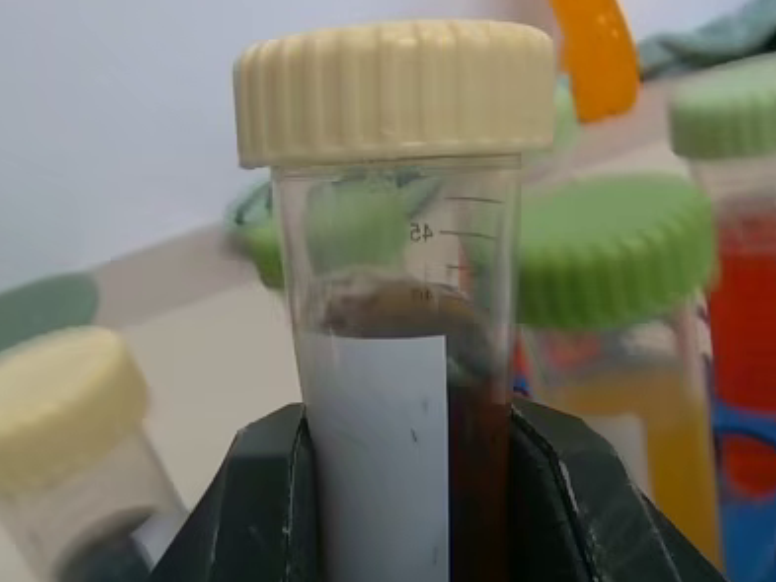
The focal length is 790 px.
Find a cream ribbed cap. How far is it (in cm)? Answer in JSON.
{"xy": [413, 87], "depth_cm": 7.1}
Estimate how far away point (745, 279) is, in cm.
16.4
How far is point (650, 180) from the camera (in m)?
0.120
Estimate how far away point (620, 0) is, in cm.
66.7
